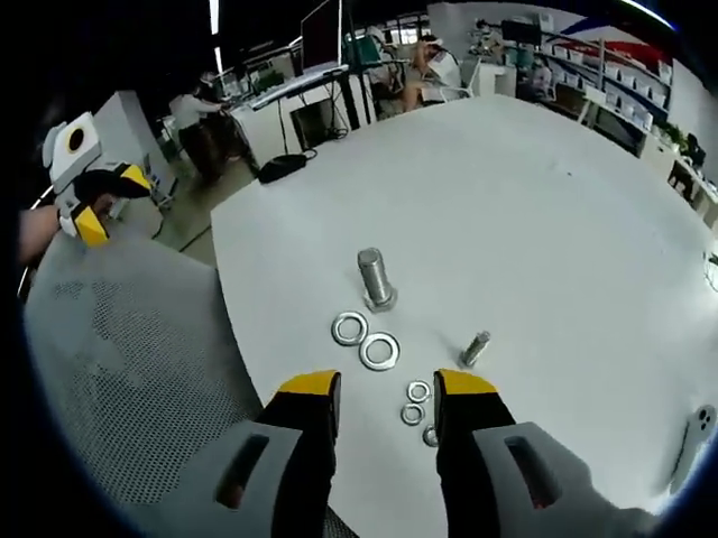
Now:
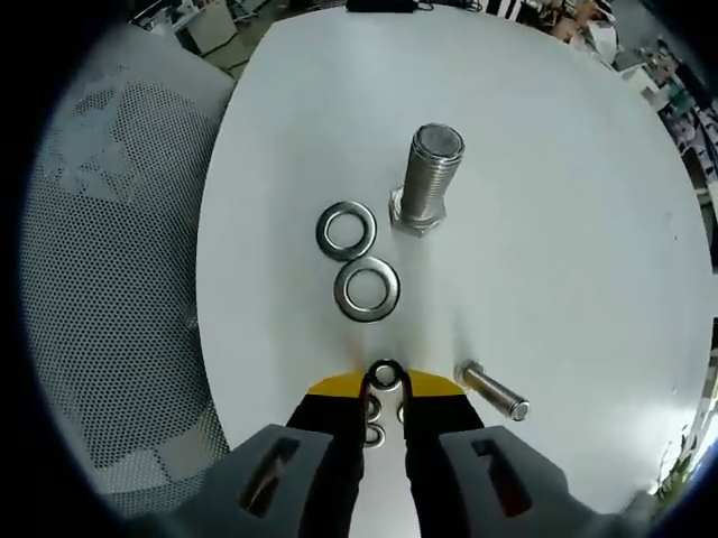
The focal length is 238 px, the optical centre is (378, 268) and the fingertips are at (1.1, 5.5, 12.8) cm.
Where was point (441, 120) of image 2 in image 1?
[367, 243]
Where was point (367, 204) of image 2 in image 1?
[352, 309]
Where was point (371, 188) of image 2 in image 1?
[348, 299]
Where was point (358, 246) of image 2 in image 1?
[360, 333]
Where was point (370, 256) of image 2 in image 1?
[370, 334]
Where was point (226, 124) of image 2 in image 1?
[229, 299]
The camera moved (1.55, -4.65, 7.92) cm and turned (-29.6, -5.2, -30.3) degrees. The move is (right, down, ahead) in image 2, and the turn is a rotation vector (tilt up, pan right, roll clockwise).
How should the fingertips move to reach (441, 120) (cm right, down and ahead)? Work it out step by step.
Match in image 1: (367, 243)
Lens distortion: too large to triangulate
Depth by eye ≈ 15.0 cm
Right of the camera ≈ 4.8 cm
Down from the camera ≈ -11.2 cm
Offset = (right, down, depth) - fingertips = (4.8, -11.2, 15.0) - (1.1, 5.5, 12.8) = (3.7, -16.7, 2.2) cm
Between the fingers? no
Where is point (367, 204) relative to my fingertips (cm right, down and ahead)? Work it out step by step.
Match in image 1: (352, 309)
Lens distortion: too large to triangulate
Depth by eye ≈ 13.9 cm
Right of the camera = (x - centre x) * depth / focal length = (367 - 378) * 13.9 / 238 = -0.6 cm
Down from the camera = (y - centre y) * depth / focal length = (204 - 268) * 13.9 / 238 = -3.7 cm
Offset = (right, down, depth) - fingertips = (-0.6, -3.7, 13.9) - (1.1, 5.5, 12.8) = (-1.7, -9.2, 1.1) cm
Between the fingers? no
